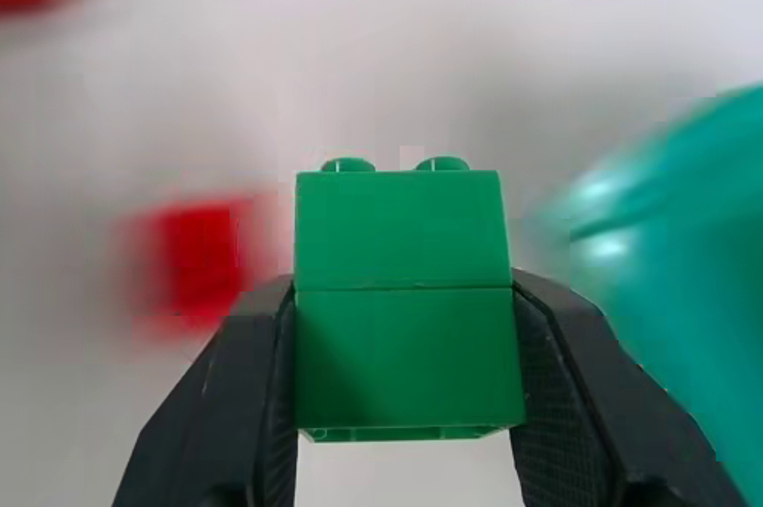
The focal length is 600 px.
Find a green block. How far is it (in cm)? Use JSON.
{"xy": [397, 365], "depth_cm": 8.3}
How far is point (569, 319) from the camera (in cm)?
7.6
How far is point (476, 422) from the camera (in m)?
0.081
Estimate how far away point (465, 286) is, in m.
0.087
